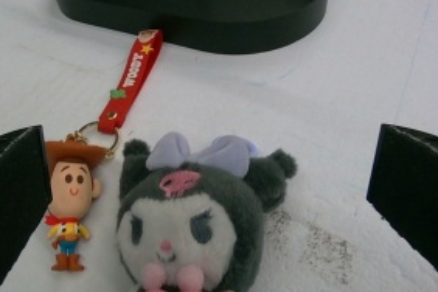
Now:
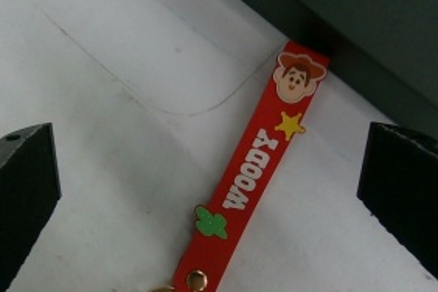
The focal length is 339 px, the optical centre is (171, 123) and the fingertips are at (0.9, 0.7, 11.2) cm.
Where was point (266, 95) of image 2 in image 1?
[135, 43]
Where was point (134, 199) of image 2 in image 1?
[80, 98]
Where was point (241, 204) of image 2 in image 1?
[131, 83]
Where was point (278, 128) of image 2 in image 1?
[142, 51]
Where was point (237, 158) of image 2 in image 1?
[127, 67]
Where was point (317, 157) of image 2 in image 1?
[168, 69]
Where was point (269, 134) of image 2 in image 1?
[138, 54]
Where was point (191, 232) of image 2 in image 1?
[109, 100]
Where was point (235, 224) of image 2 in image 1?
[130, 91]
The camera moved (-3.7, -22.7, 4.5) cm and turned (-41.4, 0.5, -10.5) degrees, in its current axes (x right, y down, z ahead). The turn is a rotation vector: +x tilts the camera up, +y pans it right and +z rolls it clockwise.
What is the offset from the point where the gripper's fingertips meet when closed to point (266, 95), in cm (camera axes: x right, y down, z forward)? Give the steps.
Same point in image 1: (135, 43)
Lens distortion: small
Corrected for the turn = (135, 43) rotated by (41.4, -0.5, 10.5) degrees = (166, -366)
Parallax in y = -366 - 95 = -461 px
Pixels from centre = -366 - 123 = -489 px
Depth = (focal length × move down - pixels from centre × move ahead) / parallax = (339 × (-22.7) - (-489) × 4.5) / (-461) = (-7695.3 - (-2200.5)) / (-461) = -5494.8 / (-461) = 11.9 cm
Right of the camera = (x - centre x) × depth / focal length = (266 - 171) × 11.9 / 339 = 3.3 cm
Down from the camera = (y - centre y) × depth / focal length = (95 - 123) × 11.9 / 339 = -1.0 cm
Offset = (right, down, depth) - fingertips = (3.3, -1.0, 11.9) - (0.9, 0.7, 11.2) = (2.4, -1.7, 0.7) cm
Would the fingertips close on that exact spot? maybe
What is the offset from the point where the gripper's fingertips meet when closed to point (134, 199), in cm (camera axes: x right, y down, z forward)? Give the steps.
Same point in image 1: (80, 98)
Lens distortion: small
Corrected for the turn = (80, 98) rotated by (41.4, -0.5, 10.5) degrees = (74, -252)
Parallax in y = -252 - 199 = -451 px
Pixels from centre = -252 - 123 = -375 px
Depth = (focal length × move down - pixels from centre × move ahead) / parallax = (339 × (-22.7) - (-375) × 4.5) / (-451) = (-7695.3 - (-1687.5)) / (-451) = -6007.8 / (-451) = 13.3 cm
Right of the camera = (x - centre x) × depth / focal length = (134 - 171) × 13.3 / 339 = -1.5 cm
Down from the camera = (y - centre y) × depth / focal length = (199 - 123) × 13.3 / 339 = 3.0 cm
Offset = (right, down, depth) - fingertips = (-1.5, 3.0, 13.3) - (0.9, 0.7, 11.2) = (-2.4, 2.3, 2.1) cm
Would the fingertips close on that exact spot? no
